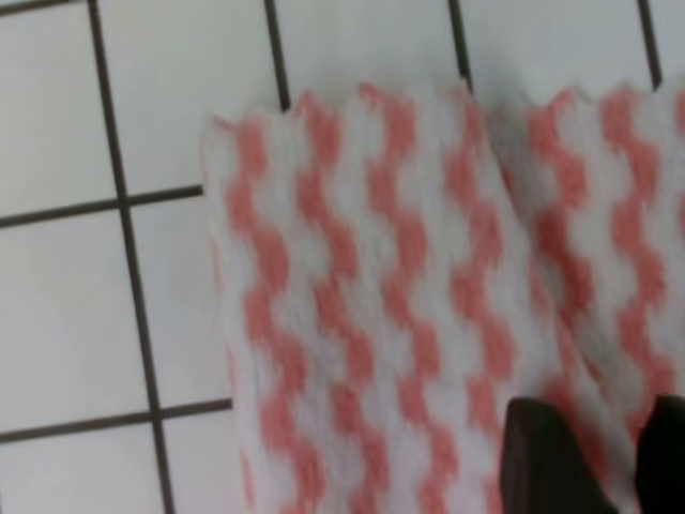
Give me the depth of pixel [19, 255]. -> About 14.7 cm from the camera.
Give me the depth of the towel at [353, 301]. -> About 13.8 cm from the camera.
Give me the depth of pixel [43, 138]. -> About 14.6 cm from the camera.
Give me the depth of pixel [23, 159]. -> About 14.6 cm from the camera.
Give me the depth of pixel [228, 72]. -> About 14.4 cm from the camera.
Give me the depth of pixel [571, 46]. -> About 14.0 cm from the camera.
